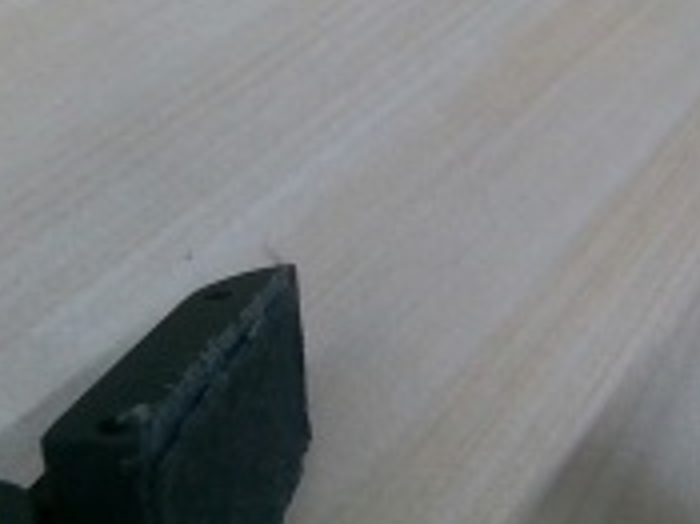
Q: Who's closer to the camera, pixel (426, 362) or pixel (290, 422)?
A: pixel (290, 422)
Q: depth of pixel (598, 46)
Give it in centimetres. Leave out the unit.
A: 14.6
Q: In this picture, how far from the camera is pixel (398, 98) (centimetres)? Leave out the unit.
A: 13.4
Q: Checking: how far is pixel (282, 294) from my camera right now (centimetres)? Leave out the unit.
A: 8.8
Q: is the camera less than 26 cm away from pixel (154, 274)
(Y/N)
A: Y
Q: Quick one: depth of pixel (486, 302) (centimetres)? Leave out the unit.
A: 12.1
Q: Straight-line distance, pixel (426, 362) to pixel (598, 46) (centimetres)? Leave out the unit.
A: 6.8
